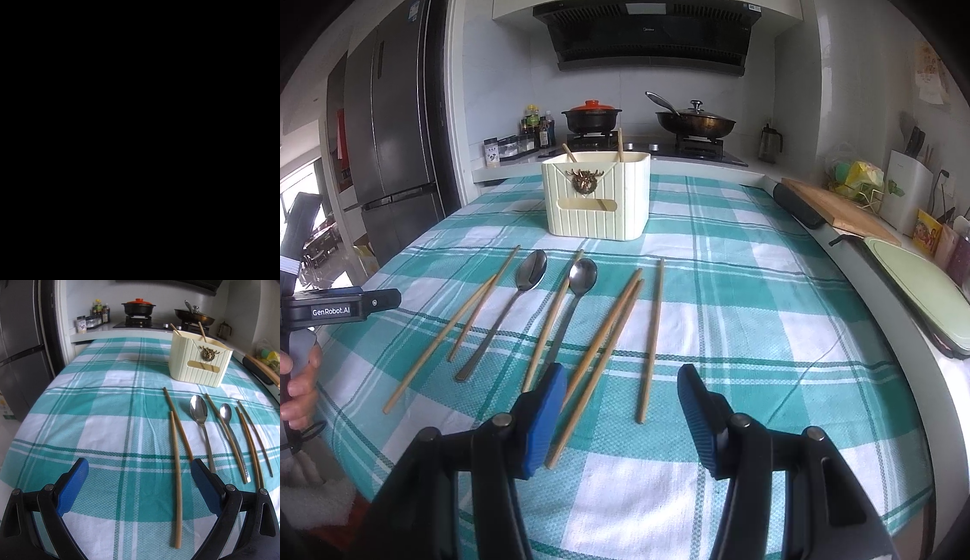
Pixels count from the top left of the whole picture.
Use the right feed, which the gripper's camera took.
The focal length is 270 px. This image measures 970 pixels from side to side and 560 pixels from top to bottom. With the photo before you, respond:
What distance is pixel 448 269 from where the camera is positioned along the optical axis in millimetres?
360

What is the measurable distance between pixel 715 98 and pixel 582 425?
1.416m

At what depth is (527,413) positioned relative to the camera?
7.8cm

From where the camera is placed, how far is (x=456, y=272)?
0.351m

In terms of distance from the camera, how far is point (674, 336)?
0.251 meters

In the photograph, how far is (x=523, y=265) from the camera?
1.086 feet

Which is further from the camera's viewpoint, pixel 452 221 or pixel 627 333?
pixel 452 221

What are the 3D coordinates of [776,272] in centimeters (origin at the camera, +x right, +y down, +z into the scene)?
(22.7, -3.7, 33.8)

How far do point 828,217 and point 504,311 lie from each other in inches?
21.17

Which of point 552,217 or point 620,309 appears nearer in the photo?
point 620,309

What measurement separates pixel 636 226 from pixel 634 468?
0.337 m

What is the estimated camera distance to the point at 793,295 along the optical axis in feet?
0.970

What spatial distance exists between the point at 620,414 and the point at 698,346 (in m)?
0.100

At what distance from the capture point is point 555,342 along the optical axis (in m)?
0.245

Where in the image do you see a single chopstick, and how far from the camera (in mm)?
[653, 336], 247 mm

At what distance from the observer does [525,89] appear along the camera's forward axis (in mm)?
983

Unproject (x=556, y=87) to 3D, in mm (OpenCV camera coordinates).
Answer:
(-339, -1101, 1031)

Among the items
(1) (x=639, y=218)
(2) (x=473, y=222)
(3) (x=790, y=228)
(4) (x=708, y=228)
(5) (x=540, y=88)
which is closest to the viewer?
(1) (x=639, y=218)

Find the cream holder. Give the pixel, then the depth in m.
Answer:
(597,198), 0.374 m
